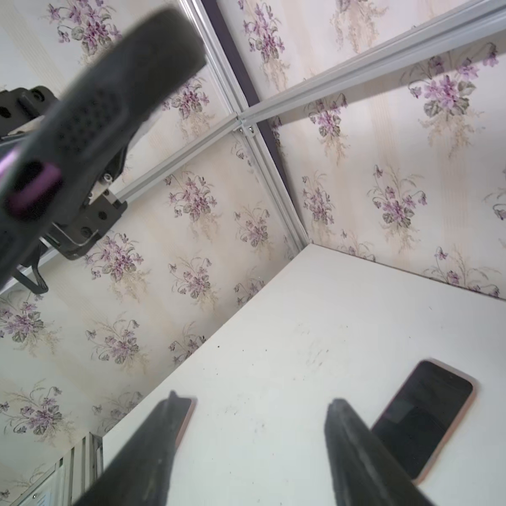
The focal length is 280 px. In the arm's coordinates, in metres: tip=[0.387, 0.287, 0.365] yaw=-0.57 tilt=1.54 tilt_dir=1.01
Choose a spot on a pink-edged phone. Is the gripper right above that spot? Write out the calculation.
Pink-edged phone: at (415, 426)
Spot straight below the gripper: below the image
Gap right in the image: about 0.071 m
Gap up in the image: about 0.162 m
Image right, in the arm's axes = (cos(yaw), sin(yaw)) = (cos(-0.57), sin(-0.57)) = (0.842, -0.540)
Image up, in the arm's axes = (-sin(yaw), cos(yaw)) = (0.540, 0.842)
Move = gap right * image right + gap up * image up = 0.071 * (0.842, -0.540) + 0.162 * (0.540, 0.842) = (0.147, 0.098) m
Goal = tip + move = (0.387, 0.287) + (0.147, 0.098) = (0.534, 0.385) m
Distance to move = sqrt(0.147^2 + 0.098^2) = 0.177 m
Lined up (within 0.02 m)? 0.177 >= 0.02, so no
